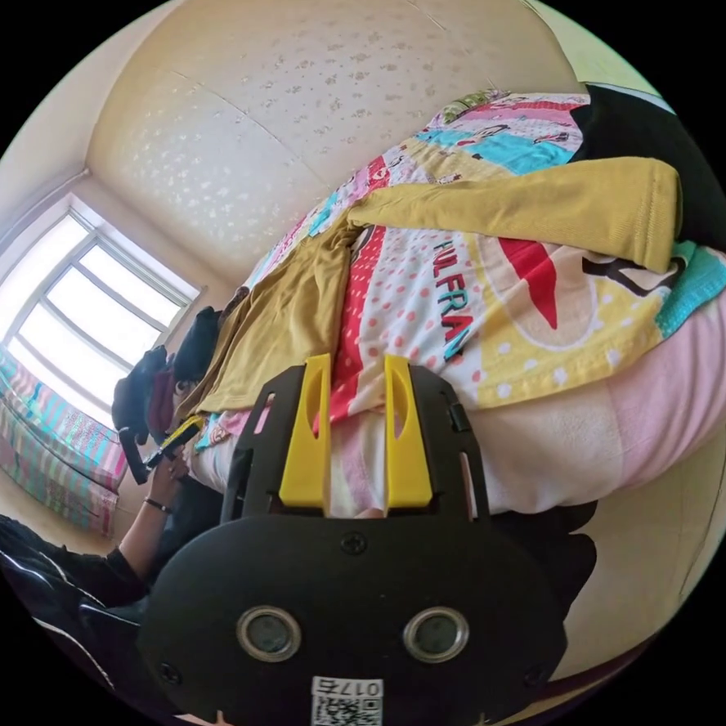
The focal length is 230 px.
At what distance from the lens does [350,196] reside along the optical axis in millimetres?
1046

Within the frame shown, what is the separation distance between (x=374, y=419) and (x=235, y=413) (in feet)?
0.957

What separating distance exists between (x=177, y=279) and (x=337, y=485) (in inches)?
108.63

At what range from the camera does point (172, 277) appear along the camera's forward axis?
1.818m

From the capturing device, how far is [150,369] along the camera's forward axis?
28.30 inches

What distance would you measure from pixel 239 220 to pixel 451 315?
7.779 feet

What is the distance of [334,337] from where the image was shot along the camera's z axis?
0.863ft

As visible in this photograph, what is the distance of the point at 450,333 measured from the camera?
0.549ft

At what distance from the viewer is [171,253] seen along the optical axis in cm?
176.2

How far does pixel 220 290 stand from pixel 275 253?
1098mm

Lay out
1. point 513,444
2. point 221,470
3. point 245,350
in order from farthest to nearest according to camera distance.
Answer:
point 245,350, point 221,470, point 513,444

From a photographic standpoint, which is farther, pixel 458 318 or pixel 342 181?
pixel 342 181

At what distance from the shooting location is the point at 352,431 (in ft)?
0.638

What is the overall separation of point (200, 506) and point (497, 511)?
2.481ft

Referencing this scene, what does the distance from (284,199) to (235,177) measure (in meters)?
0.507

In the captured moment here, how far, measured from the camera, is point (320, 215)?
1.193 m

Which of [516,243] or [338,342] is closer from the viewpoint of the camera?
[516,243]

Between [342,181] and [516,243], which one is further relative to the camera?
[342,181]

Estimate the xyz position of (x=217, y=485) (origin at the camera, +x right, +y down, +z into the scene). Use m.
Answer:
(-0.316, 0.269, 0.395)

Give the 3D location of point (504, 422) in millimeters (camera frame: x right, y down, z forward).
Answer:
(84, 34, 117)

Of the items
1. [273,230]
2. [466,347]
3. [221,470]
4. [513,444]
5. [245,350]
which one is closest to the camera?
[513,444]

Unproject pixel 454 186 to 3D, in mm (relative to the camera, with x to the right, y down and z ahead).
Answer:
(131, -243, 247)

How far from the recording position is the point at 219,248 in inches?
76.42
